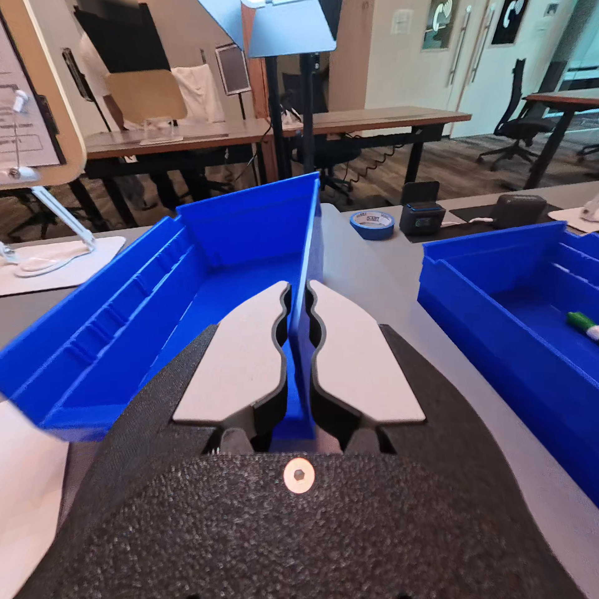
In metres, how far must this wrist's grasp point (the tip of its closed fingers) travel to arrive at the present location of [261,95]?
2.68

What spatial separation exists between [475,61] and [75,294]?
5929 mm

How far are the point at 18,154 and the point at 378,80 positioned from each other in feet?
16.39

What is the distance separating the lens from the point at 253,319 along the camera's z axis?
98 millimetres

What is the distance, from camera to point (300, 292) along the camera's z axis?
14.2cm

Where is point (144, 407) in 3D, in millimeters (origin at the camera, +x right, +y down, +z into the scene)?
(-41, 29, 66)

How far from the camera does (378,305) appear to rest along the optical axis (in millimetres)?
327

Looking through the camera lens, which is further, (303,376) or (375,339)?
(303,376)

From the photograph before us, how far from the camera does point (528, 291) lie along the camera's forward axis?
0.37 metres

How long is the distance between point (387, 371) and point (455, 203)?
731 millimetres

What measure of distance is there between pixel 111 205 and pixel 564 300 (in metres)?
3.59

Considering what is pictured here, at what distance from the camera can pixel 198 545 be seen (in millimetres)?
41

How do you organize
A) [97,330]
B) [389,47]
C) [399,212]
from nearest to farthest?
[97,330] < [399,212] < [389,47]

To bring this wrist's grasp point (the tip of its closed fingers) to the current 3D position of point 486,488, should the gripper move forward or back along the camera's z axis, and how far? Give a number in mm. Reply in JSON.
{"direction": "back", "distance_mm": 93}

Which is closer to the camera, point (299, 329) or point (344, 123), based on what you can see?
point (299, 329)

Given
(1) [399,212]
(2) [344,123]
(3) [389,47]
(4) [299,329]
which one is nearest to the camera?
(4) [299,329]

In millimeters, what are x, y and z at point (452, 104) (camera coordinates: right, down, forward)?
(2555, -3258, 4195)

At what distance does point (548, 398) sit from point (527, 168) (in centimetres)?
410.3

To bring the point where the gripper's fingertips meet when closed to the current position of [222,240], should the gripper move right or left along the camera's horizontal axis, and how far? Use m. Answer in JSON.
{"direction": "left", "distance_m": 0.116}

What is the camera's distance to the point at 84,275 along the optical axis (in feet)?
1.36

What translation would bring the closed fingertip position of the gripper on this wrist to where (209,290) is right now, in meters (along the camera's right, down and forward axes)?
(-0.126, -0.005, 0.209)

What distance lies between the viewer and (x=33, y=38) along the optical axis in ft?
0.93

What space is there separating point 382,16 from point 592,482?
521.5 centimetres

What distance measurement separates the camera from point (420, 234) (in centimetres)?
52.6

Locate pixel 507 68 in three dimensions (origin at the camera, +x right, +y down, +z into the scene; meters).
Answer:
(3.294, -3.664, 3.981)

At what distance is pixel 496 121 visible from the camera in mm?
4420

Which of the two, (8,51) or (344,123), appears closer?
(8,51)
